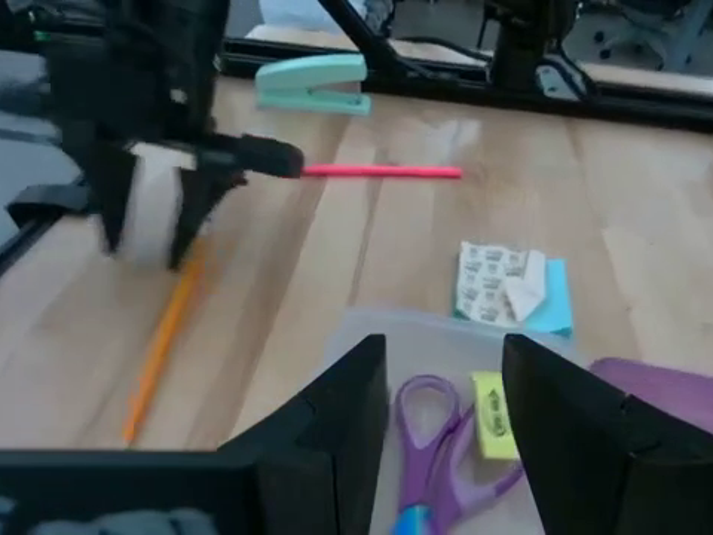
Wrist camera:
Query: please estimate depth for pixel [294, 272]
Result: 33.6 centimeters
Query: Which one's nearer, pixel [529, 309] or pixel [633, 33]?
Result: Pixel [529, 309]
Query: Need the camera-distance difference: pixel [536, 48] minus pixel [158, 314].
Result: 19.7 centimeters
Query: When you look at this picture and think about how far things are from the camera, which would you say is nearer, pixel [18, 379] or pixel [504, 26]?
Result: Pixel [18, 379]
Query: How far is pixel [633, 33] away from pixel [18, 379]?
Result: 377.2 centimeters
Query: Next, the distance between pixel [536, 48] and pixel [294, 272].
Result: 37.9 centimeters
